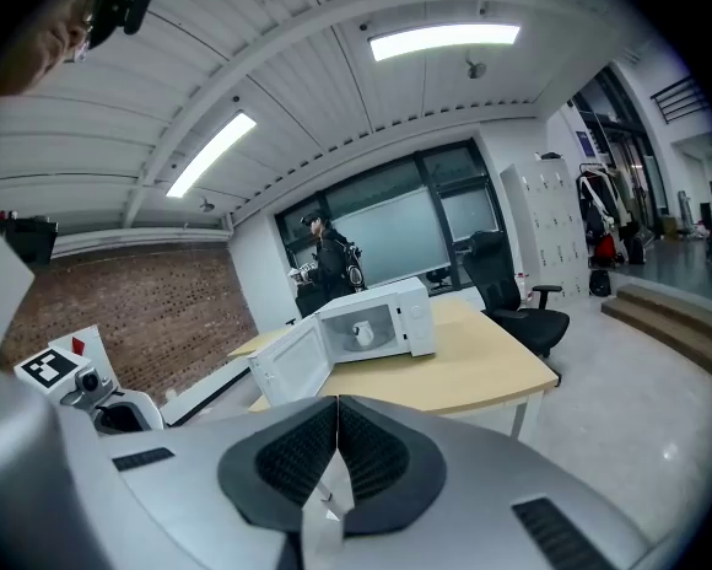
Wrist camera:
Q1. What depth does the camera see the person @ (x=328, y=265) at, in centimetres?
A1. 165.1

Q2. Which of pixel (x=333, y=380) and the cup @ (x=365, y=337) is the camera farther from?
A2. cup @ (x=365, y=337)

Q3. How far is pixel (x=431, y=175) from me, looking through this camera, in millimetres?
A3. 2715

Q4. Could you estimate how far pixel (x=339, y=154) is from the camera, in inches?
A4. 98.3

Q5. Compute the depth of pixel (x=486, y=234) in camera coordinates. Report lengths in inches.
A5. 53.0

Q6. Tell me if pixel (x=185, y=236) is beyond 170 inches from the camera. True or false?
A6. false

